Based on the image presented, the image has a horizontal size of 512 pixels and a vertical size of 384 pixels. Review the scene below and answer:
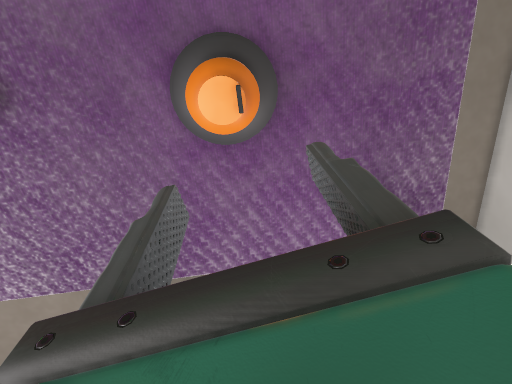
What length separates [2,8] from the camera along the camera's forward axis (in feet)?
0.699

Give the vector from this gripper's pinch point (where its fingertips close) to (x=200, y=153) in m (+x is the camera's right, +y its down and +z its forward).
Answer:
(-0.042, -0.028, 0.080)

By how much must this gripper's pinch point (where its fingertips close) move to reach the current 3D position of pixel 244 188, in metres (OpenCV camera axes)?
(-0.004, 0.003, 0.096)

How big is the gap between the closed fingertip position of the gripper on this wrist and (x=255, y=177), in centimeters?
9.3

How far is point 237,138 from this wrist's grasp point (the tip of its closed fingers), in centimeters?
8.0

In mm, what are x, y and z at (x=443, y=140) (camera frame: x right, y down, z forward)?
(169, -46, 274)

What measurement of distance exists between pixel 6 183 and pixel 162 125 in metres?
0.149

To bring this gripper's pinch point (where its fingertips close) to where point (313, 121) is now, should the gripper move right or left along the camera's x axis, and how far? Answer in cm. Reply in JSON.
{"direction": "right", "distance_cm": 5.6}

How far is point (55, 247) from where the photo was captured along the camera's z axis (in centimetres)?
29.5

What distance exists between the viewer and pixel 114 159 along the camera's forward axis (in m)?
0.263

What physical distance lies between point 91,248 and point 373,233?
298 mm

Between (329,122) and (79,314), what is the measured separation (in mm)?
231

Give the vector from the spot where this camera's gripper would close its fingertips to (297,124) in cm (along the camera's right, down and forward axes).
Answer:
(4.2, -5.2, 7.4)

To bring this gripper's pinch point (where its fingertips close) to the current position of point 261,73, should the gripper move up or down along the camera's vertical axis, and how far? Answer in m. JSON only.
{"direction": "up", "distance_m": 0.084}

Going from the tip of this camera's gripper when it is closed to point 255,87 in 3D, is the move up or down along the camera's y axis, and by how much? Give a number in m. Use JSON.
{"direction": "up", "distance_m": 0.066}

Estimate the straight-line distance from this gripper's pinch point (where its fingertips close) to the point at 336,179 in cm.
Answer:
7.0

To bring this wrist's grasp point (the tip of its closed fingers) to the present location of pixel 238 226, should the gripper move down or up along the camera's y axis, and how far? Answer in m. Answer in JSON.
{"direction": "down", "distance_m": 0.040}

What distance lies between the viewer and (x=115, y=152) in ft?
0.854

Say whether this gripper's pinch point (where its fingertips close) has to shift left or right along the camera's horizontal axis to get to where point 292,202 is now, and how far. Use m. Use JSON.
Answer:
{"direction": "right", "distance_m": 0.041}

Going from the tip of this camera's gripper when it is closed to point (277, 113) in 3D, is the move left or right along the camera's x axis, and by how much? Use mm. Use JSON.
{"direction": "right", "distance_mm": 25}
